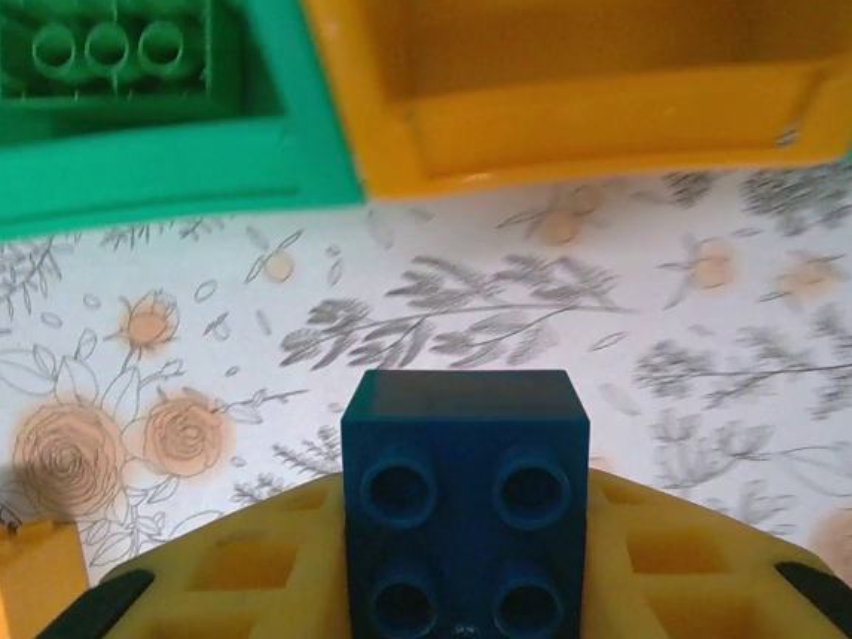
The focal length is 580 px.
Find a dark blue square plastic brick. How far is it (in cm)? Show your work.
Position in the image: (469, 461)
Edge pixels: (345, 504), (585, 504)
Size in the image = 585 − 345 = 240 px
Actual size ≈ 3.0 cm
Distance from the camera = focal length × actual size ÷ size in the image = 580 × 3.0 ÷ 240 = 7.2 cm
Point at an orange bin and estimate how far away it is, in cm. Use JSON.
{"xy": [495, 55], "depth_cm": 17.3}
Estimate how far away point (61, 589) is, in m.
0.184
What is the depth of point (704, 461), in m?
0.179
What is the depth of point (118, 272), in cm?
19.0
